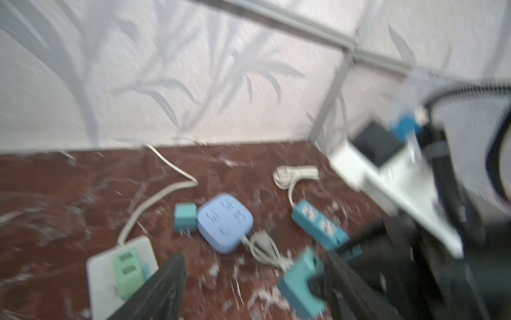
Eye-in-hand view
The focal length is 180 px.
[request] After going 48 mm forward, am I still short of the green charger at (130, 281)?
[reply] yes
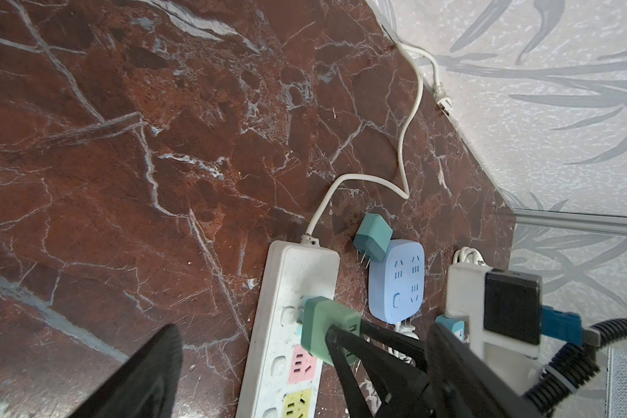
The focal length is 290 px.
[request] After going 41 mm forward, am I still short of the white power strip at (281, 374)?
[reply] yes
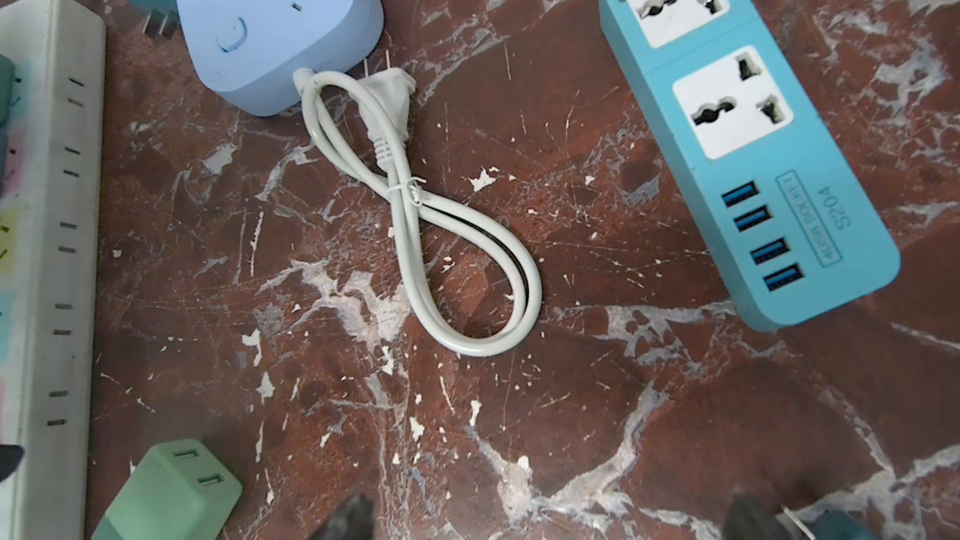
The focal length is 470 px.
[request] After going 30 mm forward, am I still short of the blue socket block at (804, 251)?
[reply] yes
